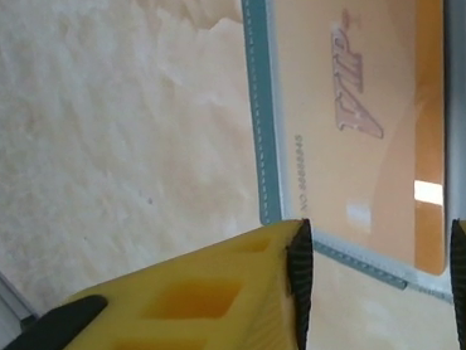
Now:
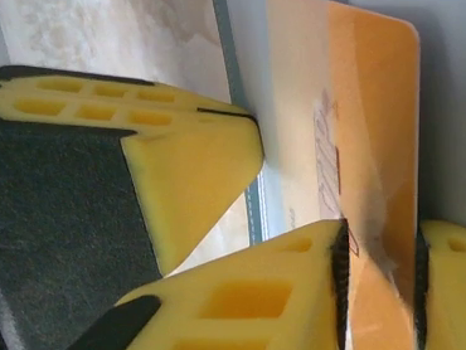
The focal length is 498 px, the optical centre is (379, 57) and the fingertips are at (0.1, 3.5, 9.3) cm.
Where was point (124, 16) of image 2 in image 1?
[126, 17]
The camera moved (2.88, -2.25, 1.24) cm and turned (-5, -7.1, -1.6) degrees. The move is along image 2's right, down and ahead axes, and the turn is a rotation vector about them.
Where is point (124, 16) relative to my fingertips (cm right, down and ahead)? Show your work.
In image 1: (126, 17)
Lens distortion: small
Corrected for the turn = (126, 17) rotated by (5, 7.1, 1.6) degrees = (199, -30)
Shift in x = 199 − 124 = 75 px
Pixels from centre = 199 − 379 = -180 px
Depth = (focal length × move right − pixels from centre × move ahead) / shift = (498 × 2.88 − (-180) × 1.24) / 75 = (1434.24 − (-223.2)) / 75 = 1657.44 / 75 = 22.1 cm
Right of the camera = (x − centre x) × depth / focal length = (124 − 379) × 22.1 / 498 = -11.3 cm
Down from the camera = (y − centre y) × depth / focal length = (16 − 57) × 22.1 / 498 = -1.8 cm
Offset = (right, down, depth) − fingertips = (-11.3, -1.8, 22.1) − (0.1, 3.5, 9.3) = (-11.4, -5.3, 12.8) cm
If I closed now, would that point be between the fingertips? no
